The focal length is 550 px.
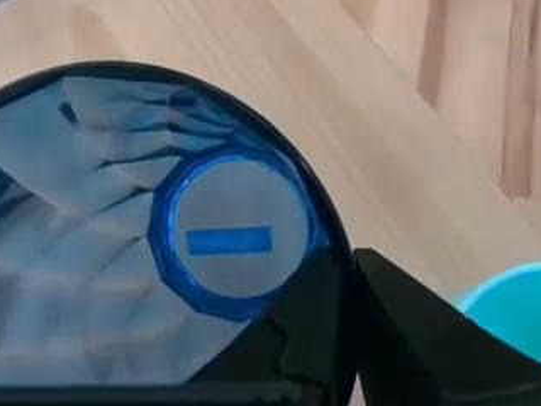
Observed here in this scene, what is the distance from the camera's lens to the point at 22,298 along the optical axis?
127mm

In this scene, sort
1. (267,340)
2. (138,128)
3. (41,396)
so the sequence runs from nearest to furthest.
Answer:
(41,396) → (267,340) → (138,128)

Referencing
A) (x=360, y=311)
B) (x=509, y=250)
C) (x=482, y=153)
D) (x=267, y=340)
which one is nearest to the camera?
(x=267, y=340)

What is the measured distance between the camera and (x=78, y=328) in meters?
0.127

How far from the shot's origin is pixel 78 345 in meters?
0.126

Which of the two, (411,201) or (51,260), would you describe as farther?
(411,201)

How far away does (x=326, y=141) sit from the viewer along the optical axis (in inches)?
11.38

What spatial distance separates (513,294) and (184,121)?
13.9 centimetres

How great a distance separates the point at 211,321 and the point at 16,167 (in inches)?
2.20

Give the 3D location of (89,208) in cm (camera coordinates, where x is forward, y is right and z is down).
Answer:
(13.0, -4.2, 0.1)

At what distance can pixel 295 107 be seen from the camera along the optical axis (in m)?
0.295

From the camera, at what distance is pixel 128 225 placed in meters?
0.131

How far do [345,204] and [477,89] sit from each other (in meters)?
0.239

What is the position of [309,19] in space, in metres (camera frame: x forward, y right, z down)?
(0.310, 0.022, -0.105)

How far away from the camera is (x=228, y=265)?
128mm

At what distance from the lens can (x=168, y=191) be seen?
0.428 feet

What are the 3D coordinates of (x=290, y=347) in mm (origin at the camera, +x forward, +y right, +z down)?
(67, 2, 17)

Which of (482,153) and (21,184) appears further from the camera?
(482,153)

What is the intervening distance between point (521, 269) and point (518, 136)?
0.288 m

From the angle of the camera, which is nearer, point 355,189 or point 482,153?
point 355,189

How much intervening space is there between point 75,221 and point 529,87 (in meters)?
0.426

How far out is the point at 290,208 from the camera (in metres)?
0.126

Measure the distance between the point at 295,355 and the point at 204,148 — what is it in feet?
0.240
